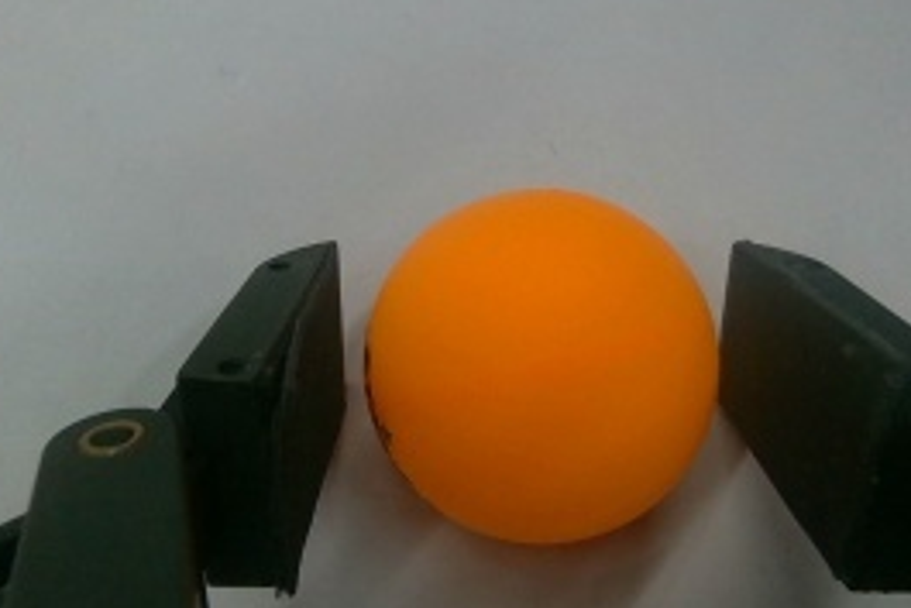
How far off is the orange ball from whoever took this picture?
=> 0.065 metres
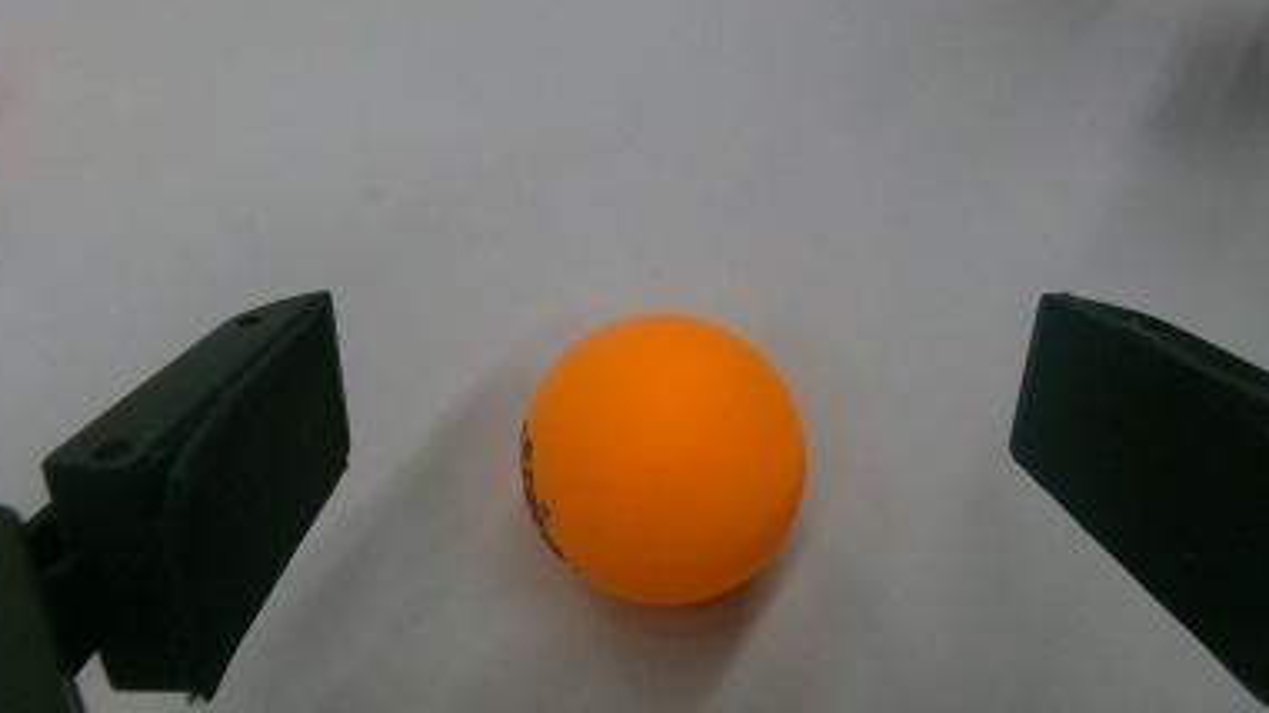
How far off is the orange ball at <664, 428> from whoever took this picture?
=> 0.088 metres
